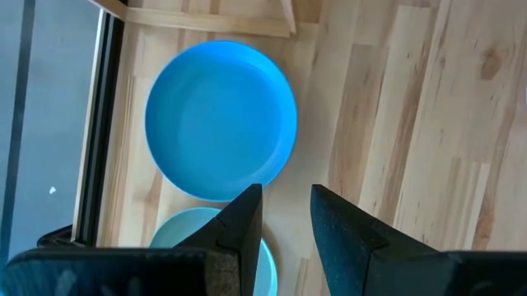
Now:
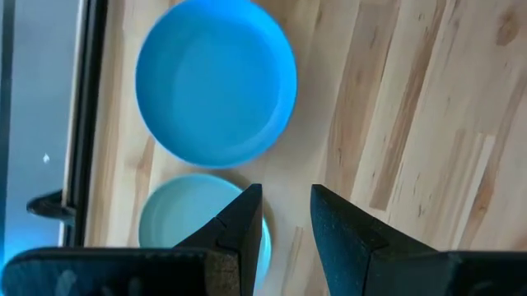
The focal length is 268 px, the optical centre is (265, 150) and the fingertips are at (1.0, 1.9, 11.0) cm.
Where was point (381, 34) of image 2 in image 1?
[373, 73]
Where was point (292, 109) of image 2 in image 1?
[293, 144]
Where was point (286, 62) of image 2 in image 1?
[286, 100]
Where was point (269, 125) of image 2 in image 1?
[272, 158]
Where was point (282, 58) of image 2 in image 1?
[281, 97]
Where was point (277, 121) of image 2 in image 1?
[280, 155]
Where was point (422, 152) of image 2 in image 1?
[420, 181]
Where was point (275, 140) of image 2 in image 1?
[278, 173]
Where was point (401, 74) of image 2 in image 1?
[394, 109]
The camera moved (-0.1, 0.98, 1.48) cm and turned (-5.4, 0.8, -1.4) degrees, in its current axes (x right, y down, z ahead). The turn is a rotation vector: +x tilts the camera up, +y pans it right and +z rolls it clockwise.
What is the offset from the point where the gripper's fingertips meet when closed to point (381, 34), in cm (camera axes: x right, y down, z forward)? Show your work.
Same point in image 1: (373, 73)
Lens distortion: small
Without the rotation = (373, 73) rotated by (5.4, -0.8, 1.4) degrees = (374, 48)
Disparity in y = 48 - 34 = 14 px
Pixels from centre = 48 - 150 = -102 px
Depth = (focal length · move down - pixels from centre · move ahead) / disparity = (268 · 0.98 - (-102) · 1.48) / 14 = (262.64 - (-150.96)) / 14 = 413.6 / 14 = 29.5 cm
Right of the camera ≈ 13.0 cm
Down from the camera ≈ -12.9 cm
From the fingertips = (right, down, depth) - fingertips = (13.0, -12.9, 29.5) - (1.0, 1.9, 11.0) = (12.0, -14.8, 18.5) cm
Is that point where the fingertips would close? no
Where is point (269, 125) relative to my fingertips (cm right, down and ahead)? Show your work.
Same point in image 1: (272, 158)
Lens distortion: small
Without the rotation = (272, 158) rotated by (5.4, -0.8, 1.4) degrees = (268, 133)
Disparity in y = 133 - 125 = 8 px, too small to triangulate
Depth ≈ 32.2 cm
Right of the camera = (x - centre x) · depth / focal length = (269 - 265) · 32.2 / 268 = 0.5 cm
Down from the camera = (y - centre y) · depth / focal length = (125 - 150) · 32.2 / 268 = -3.0 cm
From the fingertips = (right, down, depth) - fingertips = (0.5, -3.0, 32.2) - (1.0, 1.9, 11.0) = (-0.5, -4.9, 21.2) cm
Is that point where the fingertips would close? no
